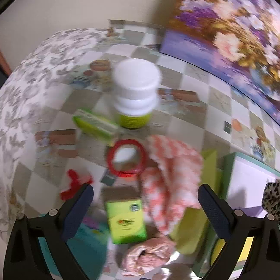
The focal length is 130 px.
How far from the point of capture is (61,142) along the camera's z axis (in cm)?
19.2

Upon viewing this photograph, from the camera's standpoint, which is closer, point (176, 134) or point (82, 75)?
point (176, 134)

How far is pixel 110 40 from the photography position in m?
0.293

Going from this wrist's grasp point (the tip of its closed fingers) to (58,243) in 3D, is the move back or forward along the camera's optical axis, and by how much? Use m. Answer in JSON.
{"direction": "back", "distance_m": 0.088}

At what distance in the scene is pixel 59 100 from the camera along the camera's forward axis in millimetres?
218

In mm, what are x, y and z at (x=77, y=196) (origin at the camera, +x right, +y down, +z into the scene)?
(-46, 41, 82)

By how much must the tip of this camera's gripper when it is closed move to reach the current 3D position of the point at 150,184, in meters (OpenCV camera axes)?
(0.009, 0.013, 0.030)

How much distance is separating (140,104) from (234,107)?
0.818ft

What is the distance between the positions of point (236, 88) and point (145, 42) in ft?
0.909

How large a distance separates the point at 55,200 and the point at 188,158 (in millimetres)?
205

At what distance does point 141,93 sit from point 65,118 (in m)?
0.159

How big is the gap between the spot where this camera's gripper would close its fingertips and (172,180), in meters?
0.037

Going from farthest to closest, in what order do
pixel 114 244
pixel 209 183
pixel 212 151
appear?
1. pixel 212 151
2. pixel 209 183
3. pixel 114 244

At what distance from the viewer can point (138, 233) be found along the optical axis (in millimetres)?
140

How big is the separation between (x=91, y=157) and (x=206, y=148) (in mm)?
191

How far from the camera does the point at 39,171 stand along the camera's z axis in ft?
0.567

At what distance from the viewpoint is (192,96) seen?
0.242m

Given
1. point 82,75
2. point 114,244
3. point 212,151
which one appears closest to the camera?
point 114,244

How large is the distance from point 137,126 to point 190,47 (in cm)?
24.6

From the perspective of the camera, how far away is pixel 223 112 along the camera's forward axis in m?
0.237

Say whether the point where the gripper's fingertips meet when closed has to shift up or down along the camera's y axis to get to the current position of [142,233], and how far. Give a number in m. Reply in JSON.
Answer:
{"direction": "down", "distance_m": 0.079}

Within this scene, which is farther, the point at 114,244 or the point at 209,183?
the point at 209,183

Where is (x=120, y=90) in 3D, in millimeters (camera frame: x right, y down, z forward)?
(-19, -48, 121)

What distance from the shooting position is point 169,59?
0.907 ft

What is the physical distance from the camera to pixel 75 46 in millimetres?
281

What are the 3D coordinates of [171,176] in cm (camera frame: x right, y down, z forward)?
(3.7, 4.2, 14.6)
